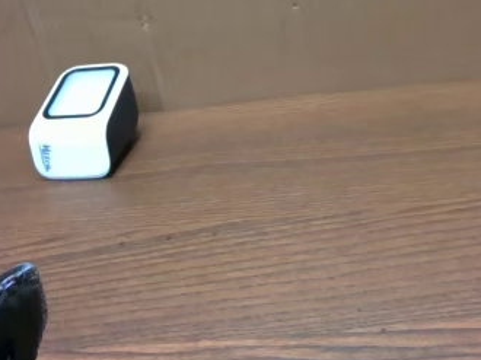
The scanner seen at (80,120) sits 17.5 in from the gripper's fingertips.
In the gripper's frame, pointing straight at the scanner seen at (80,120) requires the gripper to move down.
